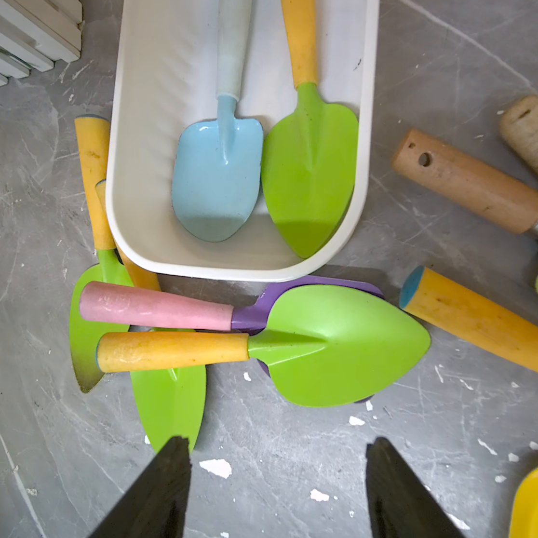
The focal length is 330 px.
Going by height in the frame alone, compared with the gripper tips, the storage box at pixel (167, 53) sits higher.
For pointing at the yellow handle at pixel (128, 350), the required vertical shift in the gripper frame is down.
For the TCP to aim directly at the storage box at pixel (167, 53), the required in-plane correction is 3 in left and 4 in up.
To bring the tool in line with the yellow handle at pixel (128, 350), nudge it left.
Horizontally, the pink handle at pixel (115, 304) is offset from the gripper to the left.
